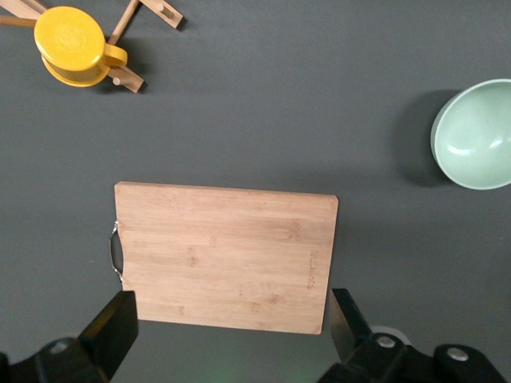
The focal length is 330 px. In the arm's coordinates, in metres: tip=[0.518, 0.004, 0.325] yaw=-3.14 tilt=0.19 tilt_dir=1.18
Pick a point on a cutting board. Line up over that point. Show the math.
Cutting board: pixel (217, 256)
Where the gripper would land: (264, 170)
Gap right in the picture ≈ -0.074 m
Gap up in the picture ≈ -0.135 m
Picture right, in the arm's axes = (cos(yaw), sin(yaw)) = (cos(-3.14), sin(-3.14)) = (-1.000, -0.002)
Picture up, in the arm's axes = (-sin(yaw), cos(yaw)) = (0.002, -1.000)
Move = gap right × picture right + gap up × picture up = -0.074 × (-1.000, -0.002) + (-0.135) × (0.002, -1.000) = (0.074, 0.135) m
Goal = tip + move = (0.518, 0.004) + (0.074, 0.135) = (0.592, 0.139) m
Length of the move = √(0.074² + 0.135²) = 0.154 m
Lined up already (within 0.02 m)? 0.154 ≥ 0.02, so no
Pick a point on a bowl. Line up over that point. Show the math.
Bowl: pixel (479, 126)
Where the gripper would land: (264, 170)
Gap right in the picture ≈ 0.289 m
Gap up in the picture ≈ 0.061 m
Picture right, in the arm's axes = (cos(yaw), sin(yaw)) = (cos(-3.14), sin(-3.14)) = (-1.000, -0.002)
Picture up, in the arm's axes = (-sin(yaw), cos(yaw)) = (0.002, -1.000)
Move = gap right × picture right + gap up × picture up = 0.289 × (-1.000, -0.002) + 0.061 × (0.002, -1.000) = (-0.289, -0.062) m
Goal = tip + move = (0.518, 0.004) + (-0.289, -0.062) = (0.229, -0.058) m
Length of the move = √((-0.289)² + (-0.062)²) = 0.296 m
Lined up already (within 0.02 m)? 0.296 ≥ 0.02, so no
